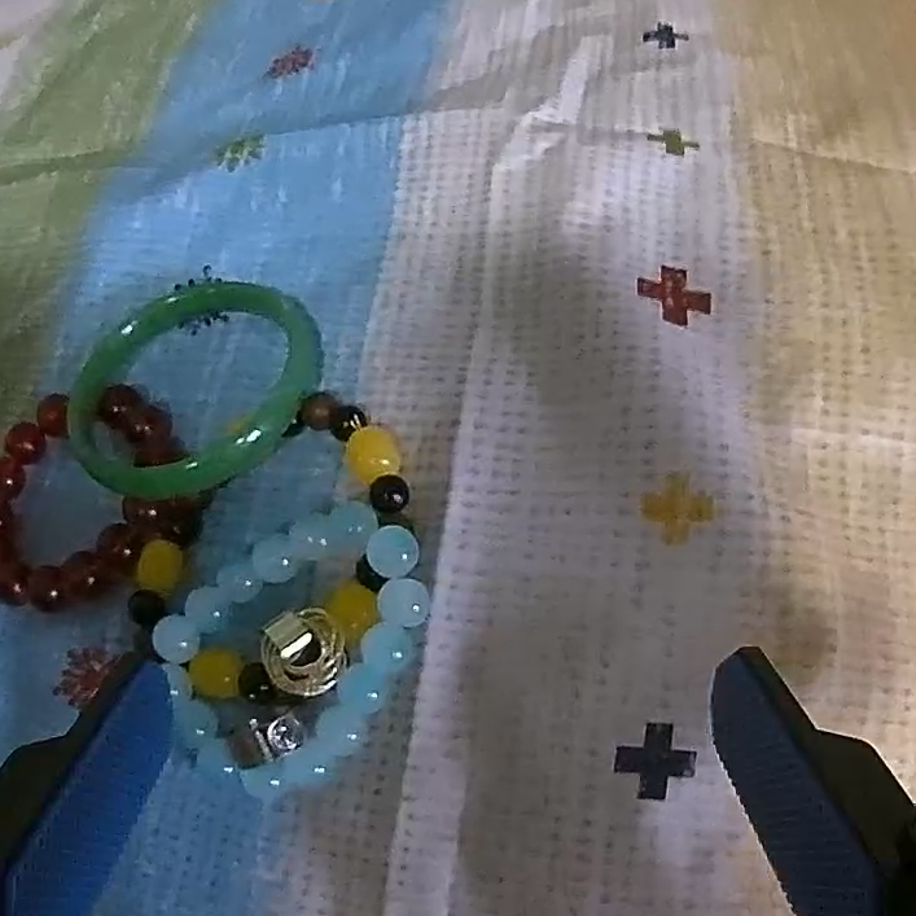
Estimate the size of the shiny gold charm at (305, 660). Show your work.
Real size ≈ 2.1 cm
Edges: (288, 610), (317, 696)
Size in pixels = √((317 - 288)² + (696 - 610)²) = 91 px
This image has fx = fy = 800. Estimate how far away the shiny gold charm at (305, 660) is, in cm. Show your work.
Depth = focal length · real size / size in pixels = 800 · 2.1 / 91 = 18.5 cm
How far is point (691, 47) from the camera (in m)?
0.239
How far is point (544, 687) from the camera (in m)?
0.166
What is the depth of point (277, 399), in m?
0.201
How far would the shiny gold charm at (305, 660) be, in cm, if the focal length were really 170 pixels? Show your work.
Depth = focal length · real size / size in pixels = 170 · 2.1 / 91 = 3.9 cm
